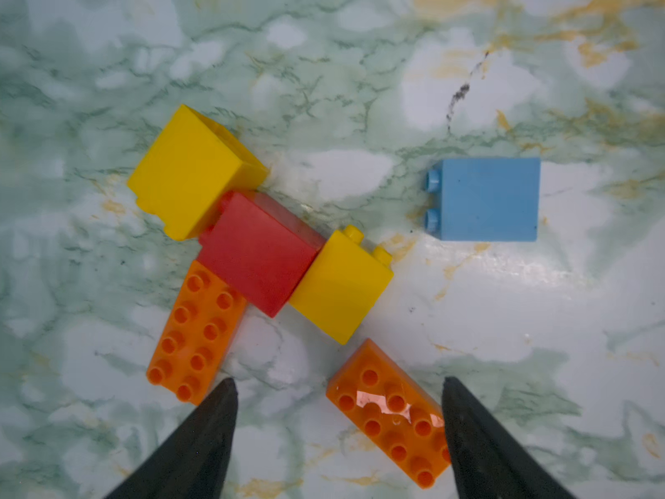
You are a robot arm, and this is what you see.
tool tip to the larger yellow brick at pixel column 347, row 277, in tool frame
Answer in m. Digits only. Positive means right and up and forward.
(0.006, 0.017, 0.039)
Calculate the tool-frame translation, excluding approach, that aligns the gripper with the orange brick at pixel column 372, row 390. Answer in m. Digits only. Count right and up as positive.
(0.018, -0.033)
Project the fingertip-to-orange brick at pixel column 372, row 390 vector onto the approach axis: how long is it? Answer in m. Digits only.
0.024
